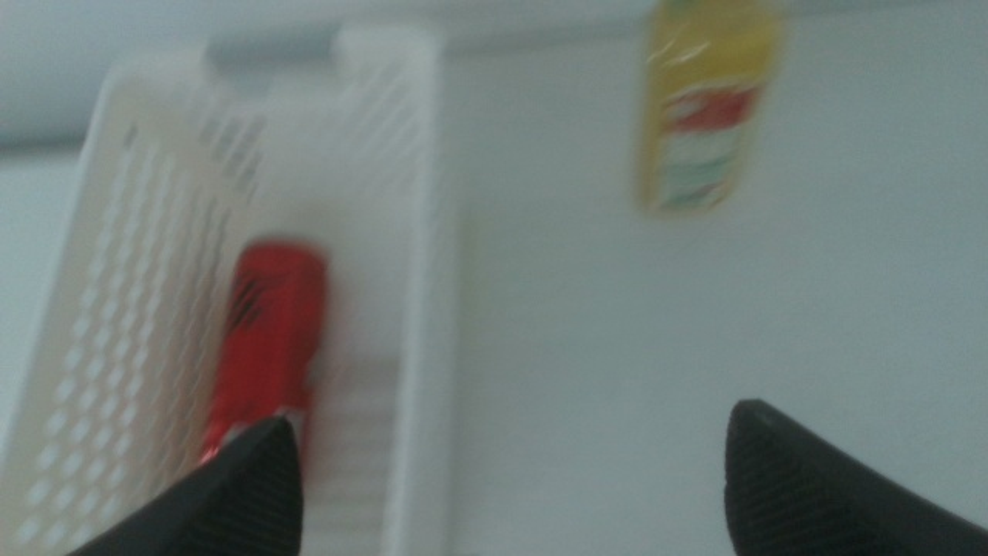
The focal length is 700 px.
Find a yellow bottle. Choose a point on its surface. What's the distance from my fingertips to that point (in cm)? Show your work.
Where the fingertips would meet: at (516, 460), depth ≈ 11.9 cm
Yellow bottle: at (715, 36), depth ≈ 31.0 cm
Forward = object depth - fingertip depth = 31.0 - 11.9 = 19.1 cm
Right of the fingertips ≈ 9.4 cm
Down from the fingertips ≈ -13.8 cm
Total distance = sqrt(forward^2 + right^2 + down^2) = sqrt(19.1^2 + 9.4^2 + (-13.8)^2) = 25.4 cm
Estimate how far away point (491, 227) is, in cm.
46.8
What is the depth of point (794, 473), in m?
0.095
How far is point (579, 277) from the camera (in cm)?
44.6
